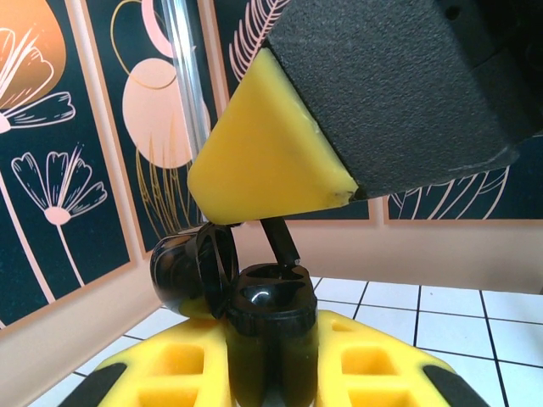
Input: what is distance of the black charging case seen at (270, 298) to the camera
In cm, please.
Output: About 7.4 centimetres.
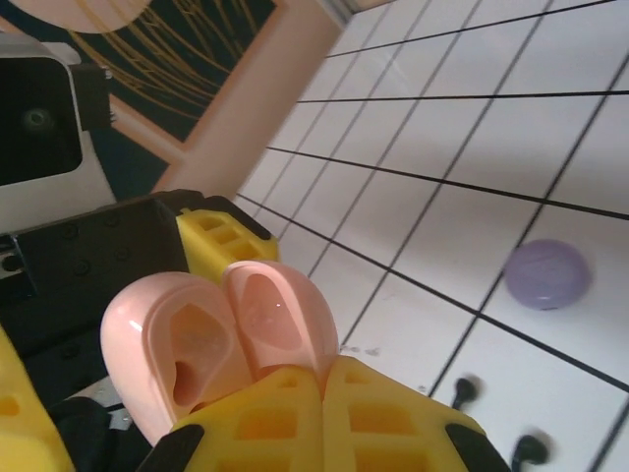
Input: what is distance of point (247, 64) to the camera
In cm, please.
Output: About 71.1 centimetres.
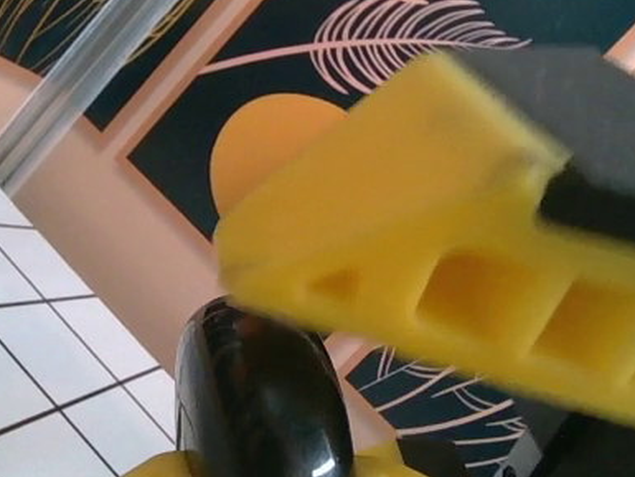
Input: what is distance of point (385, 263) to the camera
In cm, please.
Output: About 6.7 centimetres.
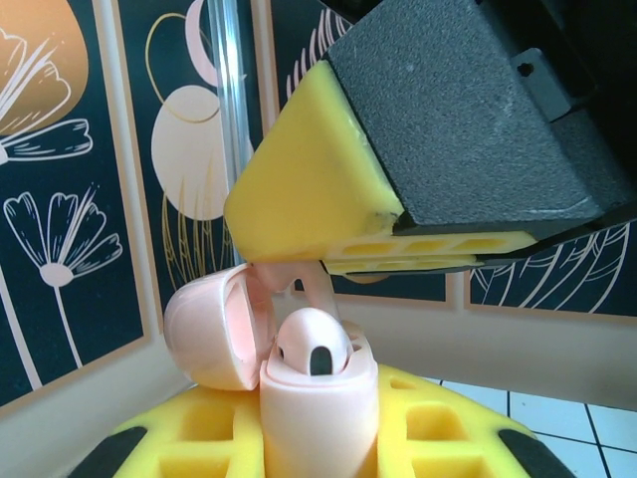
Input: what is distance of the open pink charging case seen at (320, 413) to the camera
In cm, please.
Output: About 5.8 centimetres.
